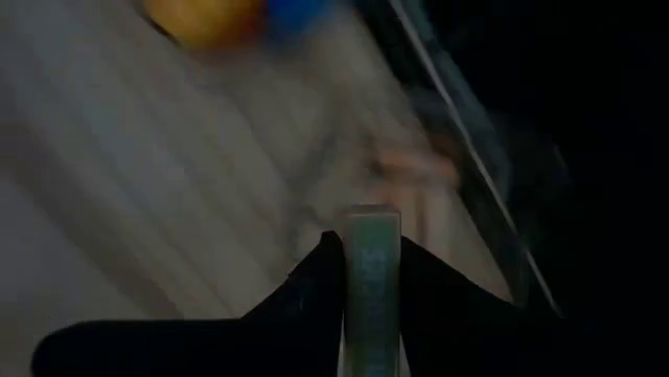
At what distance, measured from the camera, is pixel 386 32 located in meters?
0.281

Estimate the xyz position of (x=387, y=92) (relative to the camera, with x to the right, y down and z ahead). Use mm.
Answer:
(44, -85, 299)

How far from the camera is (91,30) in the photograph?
0.760 feet

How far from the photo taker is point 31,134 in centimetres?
22.2

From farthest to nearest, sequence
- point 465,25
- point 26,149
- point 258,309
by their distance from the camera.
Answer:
1. point 465,25
2. point 26,149
3. point 258,309

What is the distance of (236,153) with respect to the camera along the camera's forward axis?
265mm

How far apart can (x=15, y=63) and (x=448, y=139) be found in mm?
323

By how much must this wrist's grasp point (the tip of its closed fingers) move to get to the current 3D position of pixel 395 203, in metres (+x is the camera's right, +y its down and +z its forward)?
(0.038, -0.006, 0.172)

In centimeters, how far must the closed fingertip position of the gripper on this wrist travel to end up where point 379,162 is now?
17.5

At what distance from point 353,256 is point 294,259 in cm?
20.1

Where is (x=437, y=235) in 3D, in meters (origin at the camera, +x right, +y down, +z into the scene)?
(0.089, 0.041, 0.302)

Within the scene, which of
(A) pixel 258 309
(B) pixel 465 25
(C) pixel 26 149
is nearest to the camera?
(A) pixel 258 309

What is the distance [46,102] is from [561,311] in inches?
19.04

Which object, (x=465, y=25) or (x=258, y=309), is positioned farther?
(x=465, y=25)

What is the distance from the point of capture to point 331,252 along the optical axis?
3.52 inches

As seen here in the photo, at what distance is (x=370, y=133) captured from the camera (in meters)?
0.297

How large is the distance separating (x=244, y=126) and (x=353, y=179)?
0.315 feet

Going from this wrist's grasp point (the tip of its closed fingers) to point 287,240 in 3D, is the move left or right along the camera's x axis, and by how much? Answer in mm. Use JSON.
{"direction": "left", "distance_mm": 51}

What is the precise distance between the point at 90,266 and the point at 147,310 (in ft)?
0.164

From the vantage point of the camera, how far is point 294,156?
280 mm

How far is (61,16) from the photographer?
0.226m

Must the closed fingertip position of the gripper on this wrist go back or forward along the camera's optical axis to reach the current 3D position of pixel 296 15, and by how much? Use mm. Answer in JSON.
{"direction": "forward", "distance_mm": 100}

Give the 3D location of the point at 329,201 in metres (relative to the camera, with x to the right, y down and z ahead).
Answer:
(-0.006, 0.010, 0.271)

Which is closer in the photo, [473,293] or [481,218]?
[473,293]

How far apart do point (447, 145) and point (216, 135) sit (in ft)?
0.647

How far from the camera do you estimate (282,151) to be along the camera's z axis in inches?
10.89
